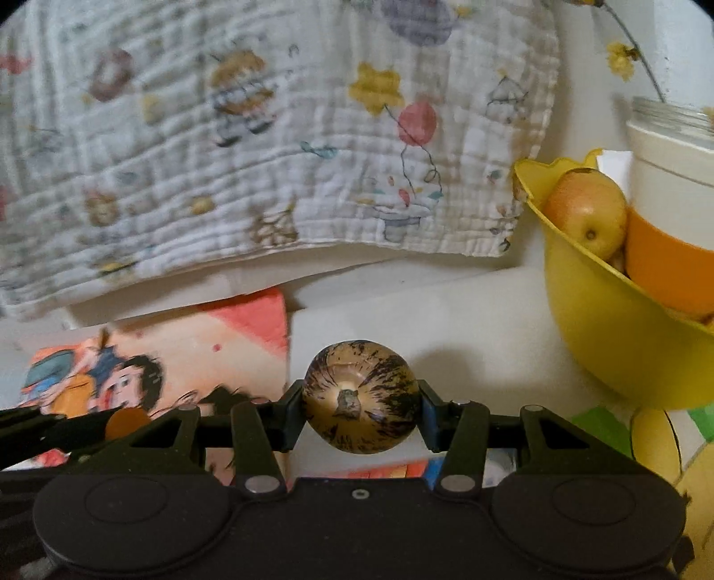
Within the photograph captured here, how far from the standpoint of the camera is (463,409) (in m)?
0.10

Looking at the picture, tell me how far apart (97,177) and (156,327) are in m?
0.15

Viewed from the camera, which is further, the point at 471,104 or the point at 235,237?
the point at 235,237

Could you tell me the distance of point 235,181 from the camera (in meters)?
0.18

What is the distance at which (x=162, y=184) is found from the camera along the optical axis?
0.17m

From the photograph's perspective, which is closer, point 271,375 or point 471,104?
point 471,104

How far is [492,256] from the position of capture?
0.766 feet

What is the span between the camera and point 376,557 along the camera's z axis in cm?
3.7

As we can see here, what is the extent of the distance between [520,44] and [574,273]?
5.22 inches

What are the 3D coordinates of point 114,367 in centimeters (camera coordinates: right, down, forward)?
(-23.3, 5.6, 24.8)

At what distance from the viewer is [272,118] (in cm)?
15.9

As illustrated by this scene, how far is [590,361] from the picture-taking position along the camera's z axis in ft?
0.52

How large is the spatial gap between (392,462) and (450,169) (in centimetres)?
16.9

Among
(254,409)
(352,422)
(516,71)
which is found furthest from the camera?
(516,71)

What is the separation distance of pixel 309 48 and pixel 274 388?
20.9 cm

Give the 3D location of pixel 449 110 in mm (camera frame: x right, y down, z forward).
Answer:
(49, -110, 159)

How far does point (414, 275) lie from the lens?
26.1 cm

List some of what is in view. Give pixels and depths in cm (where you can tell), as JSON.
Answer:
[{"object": "orange-and-white jar", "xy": [669, 214]}, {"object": "white bench", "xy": [467, 321], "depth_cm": 23.3}, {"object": "striped brown fruit", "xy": [359, 402], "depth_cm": 11.5}, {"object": "yellow-red fruit", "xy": [583, 210], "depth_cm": 14.7}]
